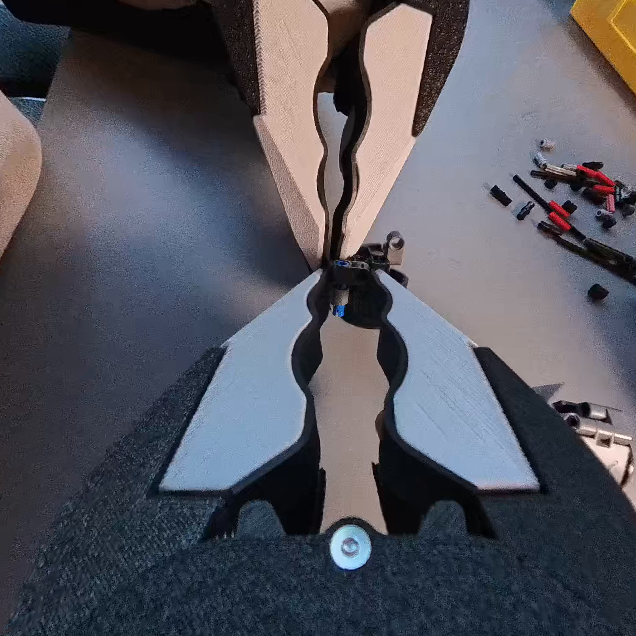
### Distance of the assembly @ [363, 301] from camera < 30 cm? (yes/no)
Yes.

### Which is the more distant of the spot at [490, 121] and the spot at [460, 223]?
The spot at [490, 121].

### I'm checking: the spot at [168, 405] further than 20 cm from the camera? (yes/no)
No.

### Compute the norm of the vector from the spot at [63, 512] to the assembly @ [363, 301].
14.1 cm.

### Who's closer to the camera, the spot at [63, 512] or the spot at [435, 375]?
The spot at [435, 375].

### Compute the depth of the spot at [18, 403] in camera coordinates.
16.5 cm.

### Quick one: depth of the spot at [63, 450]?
16.1 cm.

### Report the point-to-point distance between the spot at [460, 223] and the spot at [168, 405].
20.4 cm.

